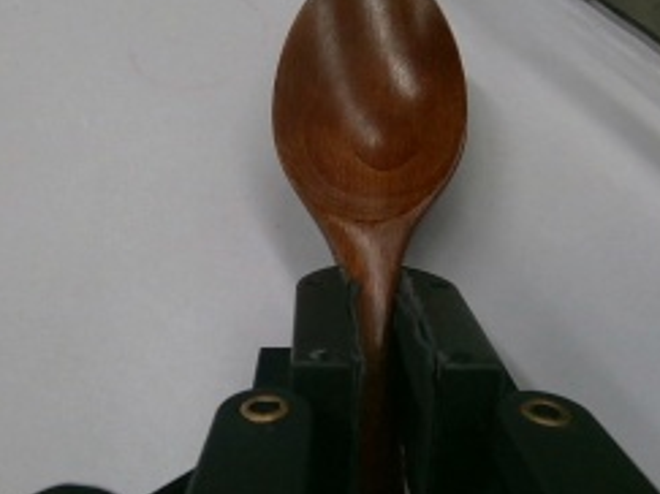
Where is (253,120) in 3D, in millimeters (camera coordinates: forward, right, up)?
(151, -19, 32)

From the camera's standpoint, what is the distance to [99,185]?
14.4 centimetres

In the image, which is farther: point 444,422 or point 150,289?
point 150,289

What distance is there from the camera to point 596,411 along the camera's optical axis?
0.363 ft

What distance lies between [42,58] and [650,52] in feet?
0.542

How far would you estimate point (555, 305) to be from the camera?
4.78 inches

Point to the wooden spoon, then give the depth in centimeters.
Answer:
(370, 109), 10.0 centimeters

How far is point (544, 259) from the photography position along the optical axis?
0.417 ft

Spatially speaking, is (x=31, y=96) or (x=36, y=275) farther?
(x=31, y=96)

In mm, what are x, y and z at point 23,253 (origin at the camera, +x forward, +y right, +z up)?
(135, -72, -2)

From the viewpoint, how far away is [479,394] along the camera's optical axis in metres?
0.069

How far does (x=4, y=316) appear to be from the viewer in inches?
5.02

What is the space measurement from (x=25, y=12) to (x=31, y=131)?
0.158 feet

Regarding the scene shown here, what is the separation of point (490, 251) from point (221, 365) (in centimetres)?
6.2

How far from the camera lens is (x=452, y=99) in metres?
0.101

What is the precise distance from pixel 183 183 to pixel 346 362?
8.5 centimetres

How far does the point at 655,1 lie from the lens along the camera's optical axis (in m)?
0.153

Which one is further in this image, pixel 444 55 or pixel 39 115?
pixel 39 115
